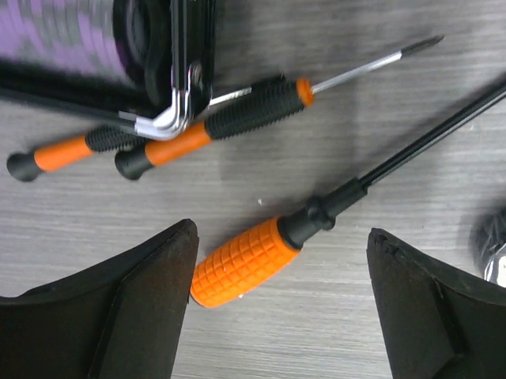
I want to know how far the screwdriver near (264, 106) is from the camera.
5.2 inches

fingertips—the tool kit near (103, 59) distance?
3.6 inches

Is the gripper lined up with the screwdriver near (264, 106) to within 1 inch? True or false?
false

